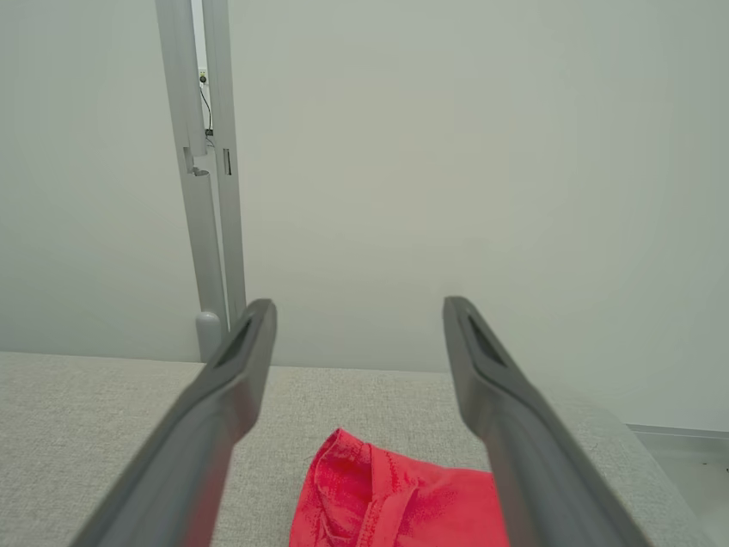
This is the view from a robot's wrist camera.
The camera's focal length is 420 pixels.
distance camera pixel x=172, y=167 22.1 in
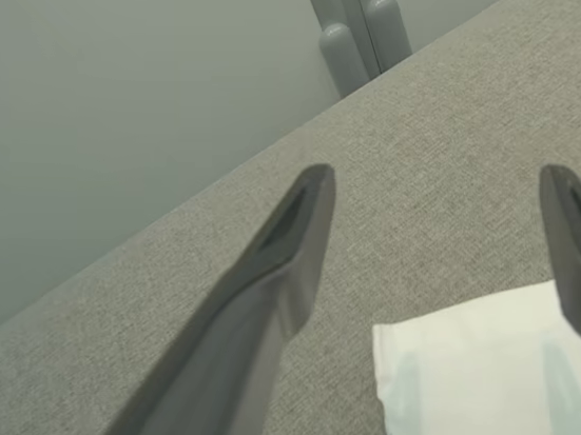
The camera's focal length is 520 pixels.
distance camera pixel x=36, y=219 21.8 in
